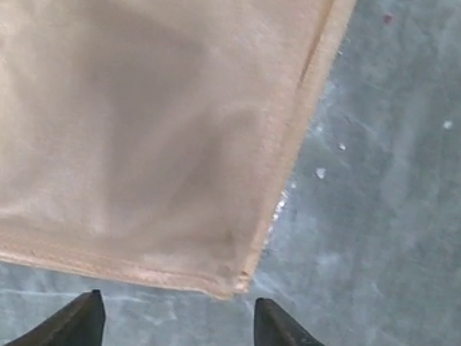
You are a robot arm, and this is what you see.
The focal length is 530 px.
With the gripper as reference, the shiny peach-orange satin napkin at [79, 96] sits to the left.
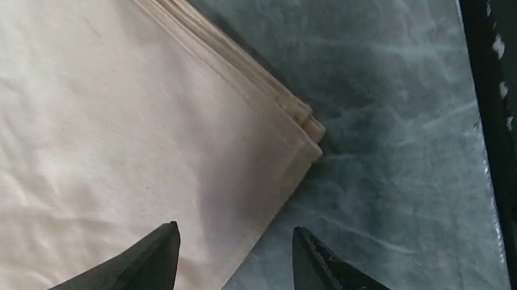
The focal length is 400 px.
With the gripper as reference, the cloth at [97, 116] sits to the left.
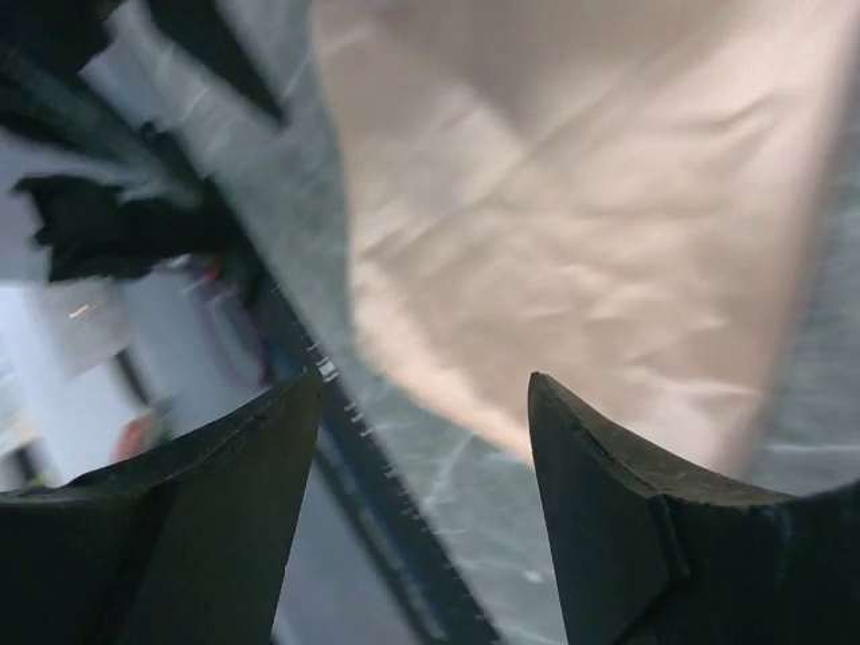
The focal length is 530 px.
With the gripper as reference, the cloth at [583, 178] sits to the right.
